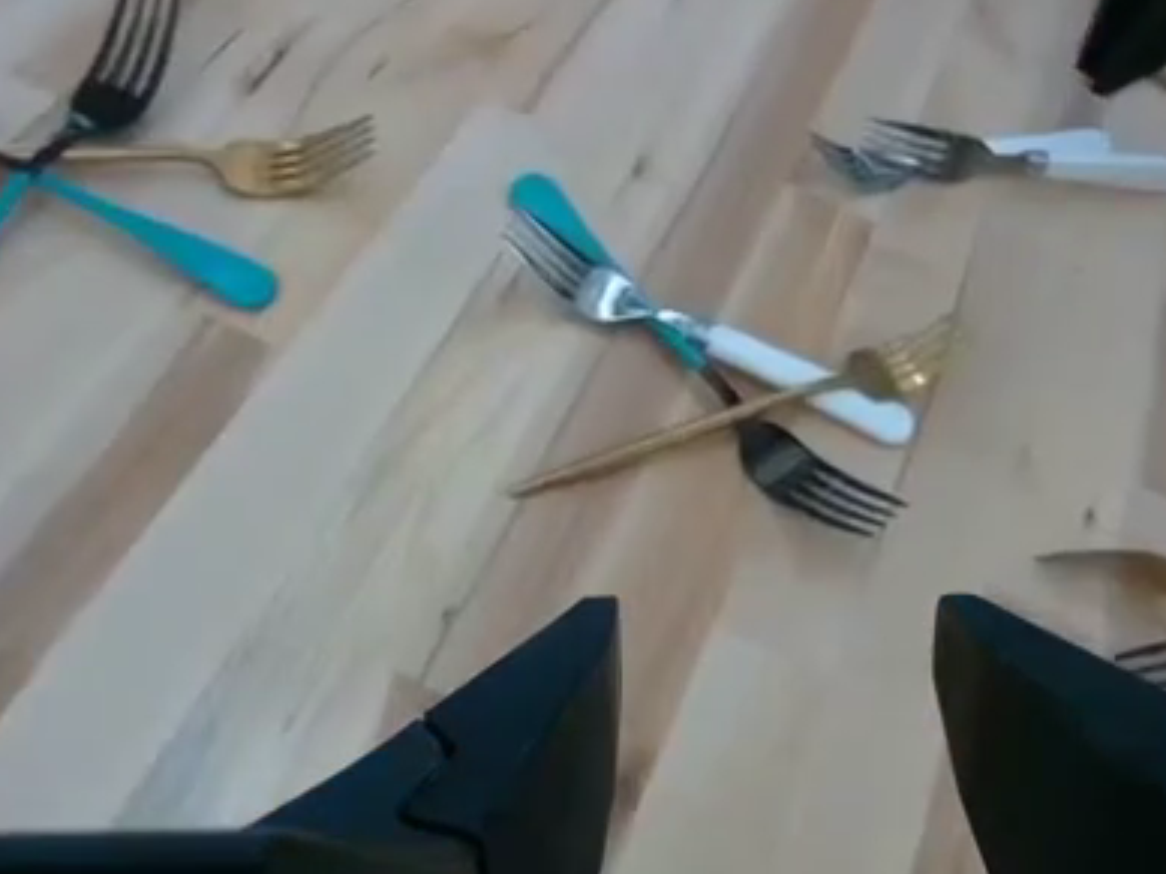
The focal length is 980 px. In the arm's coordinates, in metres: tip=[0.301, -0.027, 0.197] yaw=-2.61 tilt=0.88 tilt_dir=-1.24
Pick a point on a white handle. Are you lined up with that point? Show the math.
White handle: at (879, 418)
Where the gripper would land if lowered straight down: (567, 870)
Error right in the image: about 0.108 m
Error up in the image: about 0.164 m
Image right, in the arm's axes = (cos(yaw), sin(yaw)) = (cos(-2.61), sin(-2.61)) = (-0.862, -0.507)
Image up, in the arm's axes = (-sin(yaw), cos(yaw)) = (0.507, -0.862)
Move = error right * image right + error up * image up = 0.108 * (-0.862, -0.507) + 0.164 * (0.507, -0.862) = (-0.010, -0.196) m
New position = tip + move = (0.301, -0.027) + (-0.010, -0.196) = (0.291, -0.223) m
Distance to move = sqrt((-0.010)^2 + (-0.196)^2) = 0.196 m
Lined up (within 0.02 m)? 0.196 >= 0.02, so no
